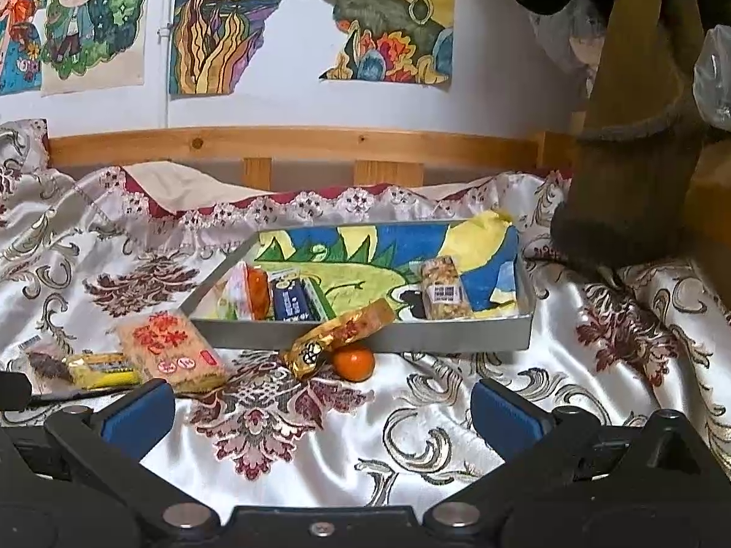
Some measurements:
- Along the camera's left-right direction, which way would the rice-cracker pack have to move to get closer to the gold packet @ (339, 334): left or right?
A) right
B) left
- A) right
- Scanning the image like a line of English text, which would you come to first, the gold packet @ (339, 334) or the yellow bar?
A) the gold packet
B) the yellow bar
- B) the yellow bar
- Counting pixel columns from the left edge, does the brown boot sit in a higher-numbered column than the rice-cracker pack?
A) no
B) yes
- B) yes
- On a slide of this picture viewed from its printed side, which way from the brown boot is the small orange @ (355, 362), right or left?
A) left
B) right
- A) left
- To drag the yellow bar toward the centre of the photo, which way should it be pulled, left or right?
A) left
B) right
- B) right
